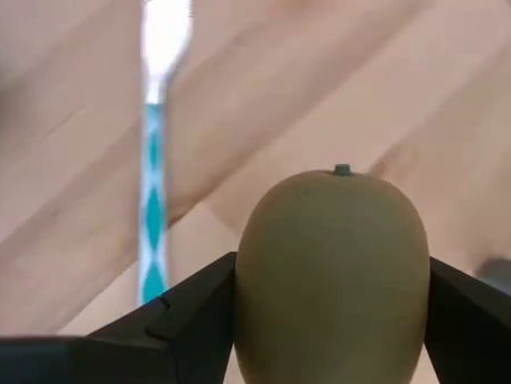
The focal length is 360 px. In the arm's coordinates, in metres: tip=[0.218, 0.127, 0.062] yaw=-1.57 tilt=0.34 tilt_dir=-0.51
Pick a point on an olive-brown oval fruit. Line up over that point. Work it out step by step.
Olive-brown oval fruit: pixel (335, 273)
Where the gripper would land: (333, 265)
Gap right in the picture ≈ -0.008 m
Gap up in the picture ≈ 0.006 m (measured in the arm's xy plane; from this camera angle, the point appears below the landing spot)
Picture right, in the arm's axes = (cos(yaw), sin(yaw)) = (cos(-1.57), sin(-1.57)) = (0.001, -1.000)
Picture up, in the arm's axes = (-sin(yaw), cos(yaw)) = (1.000, 0.001)
Move = gap right × picture right + gap up × picture up = -0.008 × (0.001, -1.000) + 0.006 × (1.000, 0.001) = (0.006, 0.008) m
Goal = tip + move = (0.218, 0.127) + (0.006, 0.008) = (0.224, 0.135) m
Length of the move = √(0.006² + 0.008²) = 0.010 m
Already lined up (within 0.02 m)? 0.010 < 0.02, so yes
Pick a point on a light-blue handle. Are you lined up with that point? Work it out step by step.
Light-blue handle: pixel (152, 207)
Where the gripper would land: (333, 265)
Gap right in the picture ≈ -0.066 m
Gap up in the picture ≈ 0.013 m
Picture right, in the arm's axes = (cos(yaw), sin(yaw)) = (cos(-1.57), sin(-1.57)) = (0.001, -1.000)
Picture up, in the arm's axes = (-sin(yaw), cos(yaw)) = (1.000, 0.001)
Move = gap right × picture right + gap up × picture up = -0.066 × (0.001, -1.000) + 0.013 × (1.000, 0.001) = (0.013, 0.066) m
Goal = tip + move = (0.218, 0.127) + (0.013, 0.066) = (0.231, 0.193) m
Length of the move = √(0.013² + 0.066²) = 0.067 m
Lined up (within 0.02 m)? 0.067 ≥ 0.02, so no
